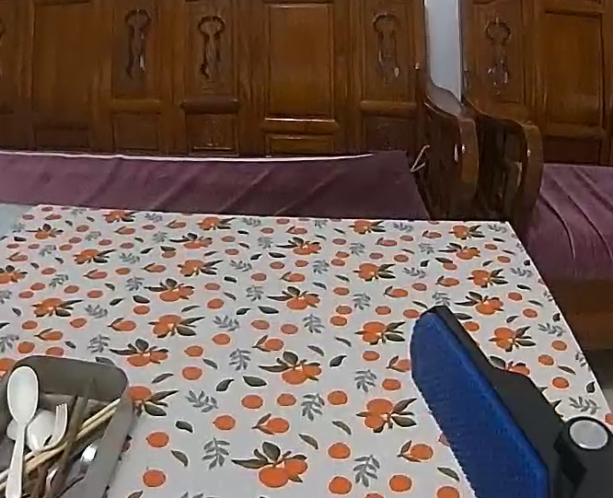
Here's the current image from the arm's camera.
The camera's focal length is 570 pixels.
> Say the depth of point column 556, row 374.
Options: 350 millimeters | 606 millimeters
606 millimeters
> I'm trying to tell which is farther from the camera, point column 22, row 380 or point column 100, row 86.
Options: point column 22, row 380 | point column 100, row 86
point column 100, row 86
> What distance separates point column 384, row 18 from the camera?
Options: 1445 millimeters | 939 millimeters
1445 millimeters
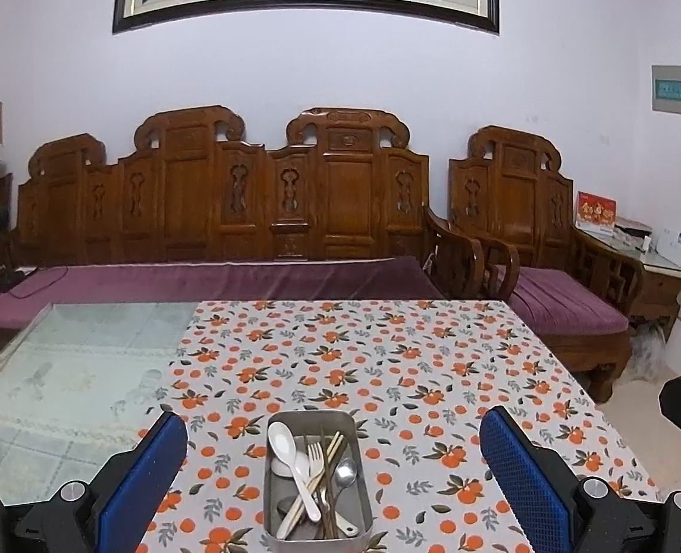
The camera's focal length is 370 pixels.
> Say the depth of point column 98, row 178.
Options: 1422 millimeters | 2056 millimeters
1422 millimeters
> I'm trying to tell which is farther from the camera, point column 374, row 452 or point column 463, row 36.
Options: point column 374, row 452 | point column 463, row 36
point column 463, row 36
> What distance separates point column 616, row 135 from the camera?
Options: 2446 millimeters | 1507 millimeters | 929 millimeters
1507 millimeters
